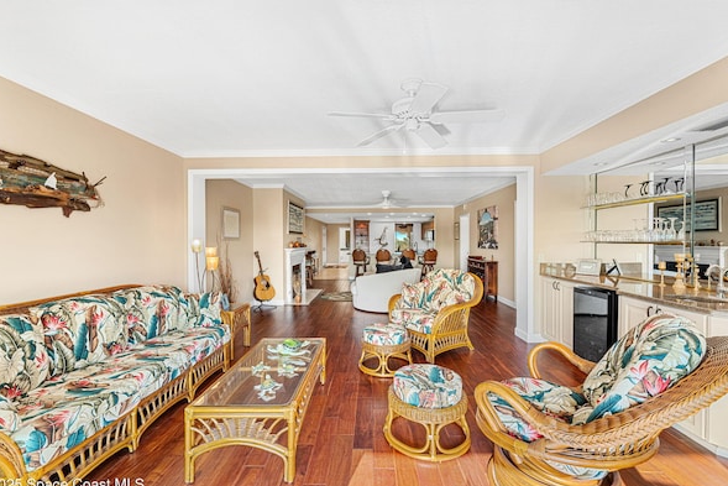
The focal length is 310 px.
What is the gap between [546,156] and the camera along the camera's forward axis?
12.4ft

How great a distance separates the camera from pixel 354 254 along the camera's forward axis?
9.03 meters

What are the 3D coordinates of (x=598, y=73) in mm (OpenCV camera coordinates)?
(1729, -1245, 2203)

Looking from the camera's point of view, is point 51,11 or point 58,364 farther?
point 58,364

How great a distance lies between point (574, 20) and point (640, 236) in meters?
2.61

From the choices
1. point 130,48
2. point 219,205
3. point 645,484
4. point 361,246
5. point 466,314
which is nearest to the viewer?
point 645,484

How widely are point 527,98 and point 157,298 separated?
3.86 metres

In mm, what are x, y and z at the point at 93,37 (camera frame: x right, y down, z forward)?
(-1647, -1252, 1916)

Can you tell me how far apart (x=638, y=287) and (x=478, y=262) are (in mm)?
4100

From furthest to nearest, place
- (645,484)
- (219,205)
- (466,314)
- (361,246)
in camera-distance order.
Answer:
(361,246), (219,205), (466,314), (645,484)

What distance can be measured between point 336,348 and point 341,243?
10.9m

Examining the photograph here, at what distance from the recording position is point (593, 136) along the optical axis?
10.0ft

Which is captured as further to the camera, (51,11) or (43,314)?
(43,314)

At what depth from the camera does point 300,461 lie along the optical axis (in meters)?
1.86

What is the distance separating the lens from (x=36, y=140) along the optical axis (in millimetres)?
2416

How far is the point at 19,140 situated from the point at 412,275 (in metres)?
4.86

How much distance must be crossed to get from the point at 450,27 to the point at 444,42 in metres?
0.13

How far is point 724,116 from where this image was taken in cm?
212

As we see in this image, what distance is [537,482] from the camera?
1.36 m

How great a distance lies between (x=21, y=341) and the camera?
1.92 m

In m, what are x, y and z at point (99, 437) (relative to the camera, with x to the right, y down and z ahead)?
(-1.47, 1.08, 1.74)

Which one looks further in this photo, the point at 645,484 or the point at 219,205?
the point at 219,205

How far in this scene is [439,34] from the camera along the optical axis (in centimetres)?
181
